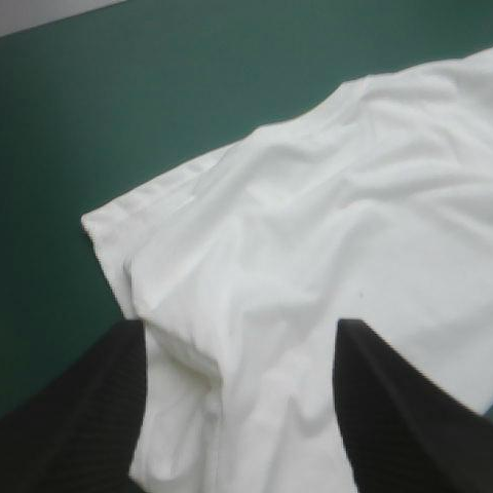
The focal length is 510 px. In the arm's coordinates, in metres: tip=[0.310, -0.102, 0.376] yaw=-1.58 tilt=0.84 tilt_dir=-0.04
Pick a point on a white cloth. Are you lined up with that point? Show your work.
White cloth: pixel (404, 207)
Spot straight below the gripper: (234, 440)
Offset right in the picture: about 0.164 m
Offset up in the picture: about 0.199 m
Picture right, in the arm's axes = (cos(yaw), sin(yaw)) = (cos(-1.58), sin(-1.58)) = (-0.009, -1.000)
Picture up, in the arm's axes = (-sin(yaw), cos(yaw)) = (1.000, -0.009)
Move = offset right * picture right + offset up * picture up = 0.164 * (-0.009, -1.000) + 0.199 * (1.000, -0.009) = (0.198, -0.166) m
Target = tip + move = (0.310, -0.102) + (0.198, -0.166) = (0.508, -0.268) m
Length of the move = sqrt(0.198^2 + (-0.166)^2) = 0.258 m
Lined up (within 0.02 m)? 0.258 >= 0.02, so no
